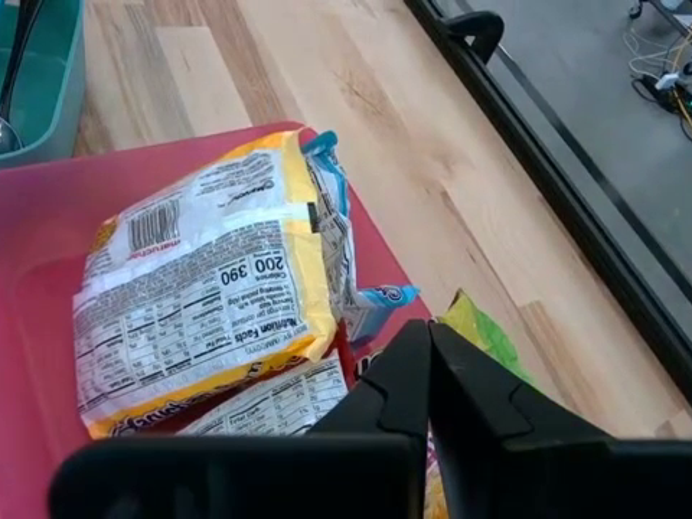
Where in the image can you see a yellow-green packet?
[483, 335]

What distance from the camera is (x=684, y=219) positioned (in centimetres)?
195.2

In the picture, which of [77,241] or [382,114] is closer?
[77,241]

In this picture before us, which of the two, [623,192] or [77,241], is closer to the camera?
[77,241]

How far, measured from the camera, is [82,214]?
27.3cm

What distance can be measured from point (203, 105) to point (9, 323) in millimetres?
200

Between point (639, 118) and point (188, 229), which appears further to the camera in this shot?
point (639, 118)

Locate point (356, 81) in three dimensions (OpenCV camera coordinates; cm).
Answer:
(1.1, -16.2, 43.1)

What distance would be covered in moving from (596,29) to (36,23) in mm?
3164

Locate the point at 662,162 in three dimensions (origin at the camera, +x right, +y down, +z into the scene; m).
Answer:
(1.525, -0.469, 2.140)

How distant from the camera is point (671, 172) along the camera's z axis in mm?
2114

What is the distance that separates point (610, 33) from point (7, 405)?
3375mm

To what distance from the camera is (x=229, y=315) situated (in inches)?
7.78

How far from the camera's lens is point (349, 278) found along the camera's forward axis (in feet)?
0.726

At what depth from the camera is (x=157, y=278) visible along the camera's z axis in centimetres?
21.7

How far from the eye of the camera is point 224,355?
196mm

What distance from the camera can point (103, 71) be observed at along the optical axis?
1.187 ft
